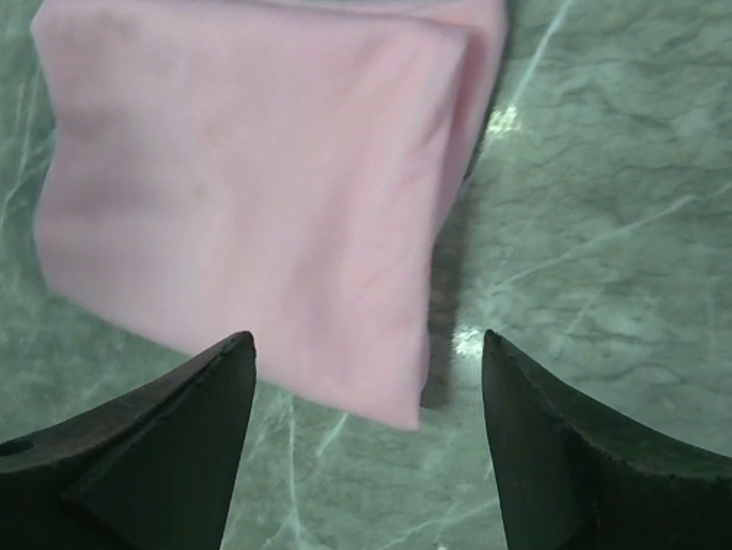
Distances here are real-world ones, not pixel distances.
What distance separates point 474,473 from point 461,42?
Approximately 19.8 cm.
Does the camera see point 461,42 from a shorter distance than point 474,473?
Yes.
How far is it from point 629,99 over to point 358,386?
Approximately 17.1 cm.
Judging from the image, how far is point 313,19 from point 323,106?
Approximately 3.9 cm.
